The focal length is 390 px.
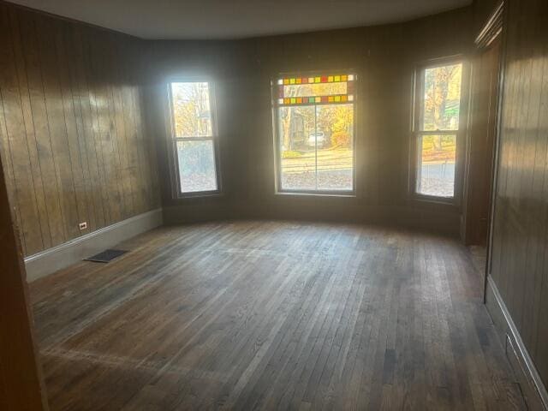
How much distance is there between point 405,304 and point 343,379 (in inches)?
42.9

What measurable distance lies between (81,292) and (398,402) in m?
2.86

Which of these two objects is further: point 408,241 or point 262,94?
point 262,94

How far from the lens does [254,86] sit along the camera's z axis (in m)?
5.64

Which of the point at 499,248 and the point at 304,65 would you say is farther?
the point at 304,65

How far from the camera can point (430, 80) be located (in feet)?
15.8

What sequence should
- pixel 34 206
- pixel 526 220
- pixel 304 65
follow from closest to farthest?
pixel 526 220 < pixel 34 206 < pixel 304 65

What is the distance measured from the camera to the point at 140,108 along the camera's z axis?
213 inches

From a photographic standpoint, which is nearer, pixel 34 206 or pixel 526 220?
pixel 526 220

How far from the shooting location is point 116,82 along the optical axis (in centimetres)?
494

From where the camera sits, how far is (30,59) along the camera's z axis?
12.4 feet

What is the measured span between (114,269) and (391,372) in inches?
119

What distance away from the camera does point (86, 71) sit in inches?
175

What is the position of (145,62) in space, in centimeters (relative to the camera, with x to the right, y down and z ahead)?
(-180, -200, 543)

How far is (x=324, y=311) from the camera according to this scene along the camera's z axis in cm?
301

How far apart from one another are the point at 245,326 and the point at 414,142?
11.4ft

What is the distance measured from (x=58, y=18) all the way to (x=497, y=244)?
4.66 m

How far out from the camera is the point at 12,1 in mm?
3545

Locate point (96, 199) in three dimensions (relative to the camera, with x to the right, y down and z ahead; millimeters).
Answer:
(-2134, -77, 4641)

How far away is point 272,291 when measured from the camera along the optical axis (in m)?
3.39

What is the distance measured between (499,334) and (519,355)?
1.48 feet

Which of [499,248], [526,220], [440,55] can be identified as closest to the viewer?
[526,220]

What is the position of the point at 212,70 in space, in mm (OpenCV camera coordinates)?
(-881, -1941, 5562)
